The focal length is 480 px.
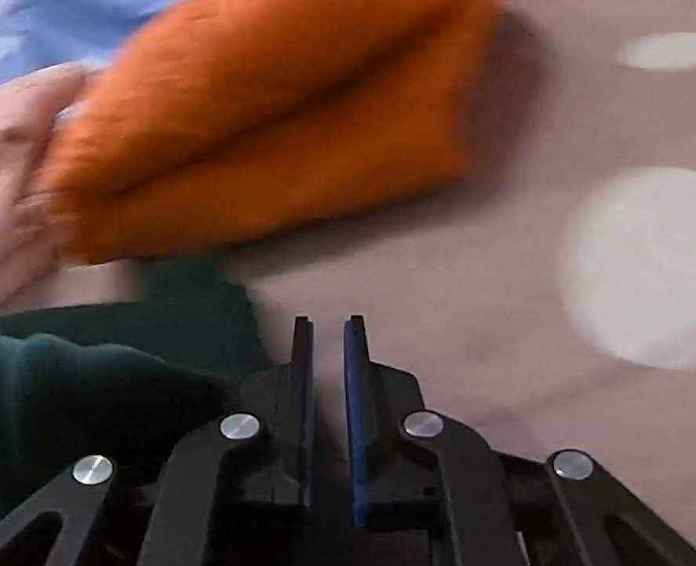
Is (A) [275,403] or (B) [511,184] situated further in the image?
(B) [511,184]

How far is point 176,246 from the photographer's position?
0.723 feet

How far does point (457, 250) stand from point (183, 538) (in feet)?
0.484

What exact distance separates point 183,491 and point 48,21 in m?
1.197

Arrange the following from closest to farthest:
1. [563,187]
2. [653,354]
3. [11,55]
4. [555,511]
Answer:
[555,511] → [653,354] → [563,187] → [11,55]

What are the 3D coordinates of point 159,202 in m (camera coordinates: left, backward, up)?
(0.084, -0.202, 0.034)

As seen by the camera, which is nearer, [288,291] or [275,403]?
[275,403]

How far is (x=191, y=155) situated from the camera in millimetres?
196

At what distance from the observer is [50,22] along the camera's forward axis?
33.12 inches

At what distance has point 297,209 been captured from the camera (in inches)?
8.02

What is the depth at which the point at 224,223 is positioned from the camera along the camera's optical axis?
0.208 meters

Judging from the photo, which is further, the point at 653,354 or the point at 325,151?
the point at 325,151

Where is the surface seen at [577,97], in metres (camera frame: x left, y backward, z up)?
(-0.111, -0.199, 0.084)

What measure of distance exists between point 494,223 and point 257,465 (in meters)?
0.134

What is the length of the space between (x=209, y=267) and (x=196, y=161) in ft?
0.171

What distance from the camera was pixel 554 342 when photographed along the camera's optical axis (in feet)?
0.475

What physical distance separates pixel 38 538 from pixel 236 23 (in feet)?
0.609

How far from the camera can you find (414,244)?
0.192 metres

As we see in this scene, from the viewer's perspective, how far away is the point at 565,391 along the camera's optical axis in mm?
134

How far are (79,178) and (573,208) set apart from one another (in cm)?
20.7

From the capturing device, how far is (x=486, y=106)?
8.66 inches

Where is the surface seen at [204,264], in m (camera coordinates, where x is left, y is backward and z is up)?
(0.069, -0.226, 0.008)

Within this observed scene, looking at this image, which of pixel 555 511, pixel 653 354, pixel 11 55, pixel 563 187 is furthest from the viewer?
pixel 11 55
